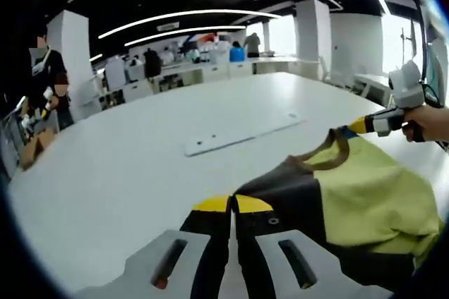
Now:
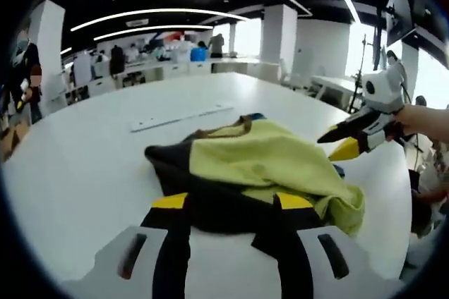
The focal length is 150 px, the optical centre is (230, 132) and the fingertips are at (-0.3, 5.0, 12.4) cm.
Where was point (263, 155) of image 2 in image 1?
[388, 196]
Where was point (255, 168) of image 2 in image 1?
[389, 217]
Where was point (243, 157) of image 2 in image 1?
[373, 202]
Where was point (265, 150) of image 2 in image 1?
[389, 191]
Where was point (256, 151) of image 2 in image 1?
[383, 192]
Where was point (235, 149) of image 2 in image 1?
[364, 192]
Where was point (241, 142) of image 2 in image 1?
[369, 181]
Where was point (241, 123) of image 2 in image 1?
[333, 142]
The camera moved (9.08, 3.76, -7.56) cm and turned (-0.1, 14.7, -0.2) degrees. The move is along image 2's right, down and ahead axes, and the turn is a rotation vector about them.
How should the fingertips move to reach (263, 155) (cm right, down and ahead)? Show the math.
Same point in image 1: (388, 196)
Lens distortion: too large to triangulate
Depth by eye ≈ 18.9 cm
Right of the camera ≈ 4.3 cm
Down from the camera ≈ 3.0 cm
From the fingertips = (right, down, depth) - fingertips = (4.3, 3.0, 18.9) - (-0.3, 5.0, 12.4) = (4.6, -2.0, 6.5) cm
Is that point where the fingertips would close? no
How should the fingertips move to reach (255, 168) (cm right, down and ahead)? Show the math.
Same point in image 1: (389, 217)
Lens distortion: too large to triangulate
Depth by eye ≈ 17.3 cm
Right of the camera = (x - centre x) × depth / focal length = (255 - 230) × 17.3 / 150 = 2.9 cm
Down from the camera = (y - centre y) × depth / focal length = (168 - 132) × 17.3 / 150 = 4.2 cm
From the fingertips = (right, down, depth) - fingertips = (2.9, 4.2, 17.3) - (-0.3, 5.0, 12.4) = (3.2, -0.8, 4.9) cm
Is that point where the fingertips would close? no
